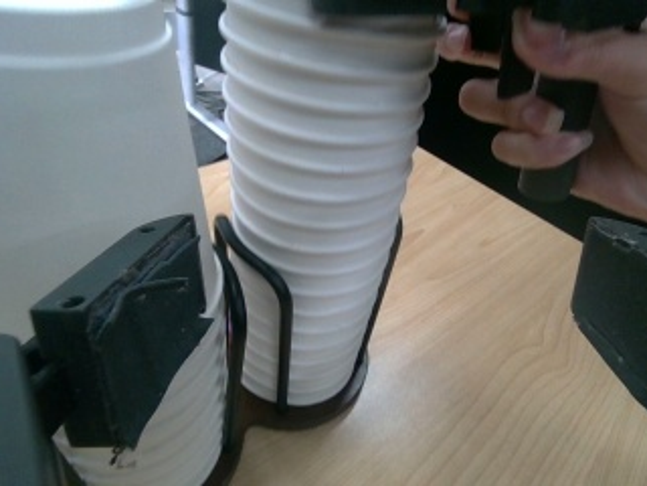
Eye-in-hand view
I'd like the distance from the camera to pixel 79,118. A rough figure will do.
=> about 11 centimeters
What distance separates pixel 116,314 from the camera? A rough figure will do.
=> about 7 centimeters
How far off is pixel 631,120 from whoever took this picture? A rough figure will do.
=> about 16 centimeters
From where this photo was taken, how far away is pixel 328,231? A rough figure will do.
=> about 19 centimeters
Estimate depth: pixel 81,428. A rough figure will do.
=> about 7 centimeters
Distance between pixel 631,120 and pixel 79,118 please
A rough figure will do.
=> about 18 centimeters
Let me know the depth of pixel 332,88. A rough figure will do.
=> about 15 centimeters
